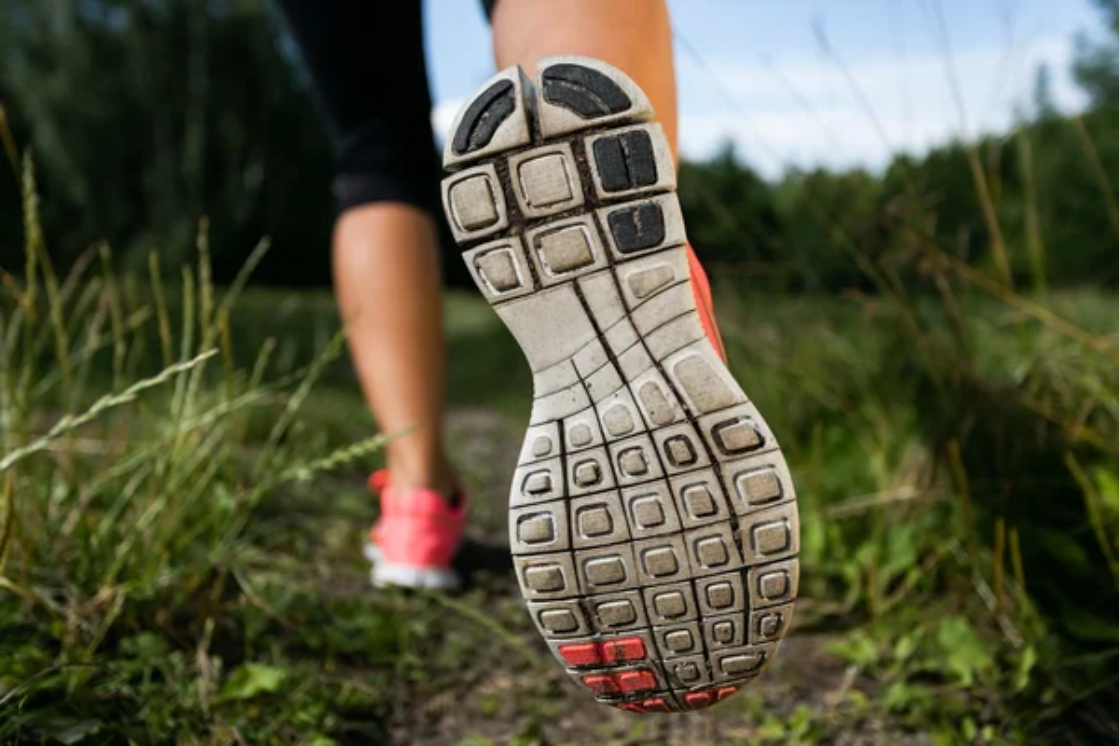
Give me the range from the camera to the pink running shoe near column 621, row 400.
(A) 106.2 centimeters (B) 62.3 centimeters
(B) 62.3 centimeters
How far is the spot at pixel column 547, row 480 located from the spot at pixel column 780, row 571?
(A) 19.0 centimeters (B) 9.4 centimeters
(B) 9.4 centimeters
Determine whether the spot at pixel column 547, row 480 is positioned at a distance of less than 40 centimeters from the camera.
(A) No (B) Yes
(A) No
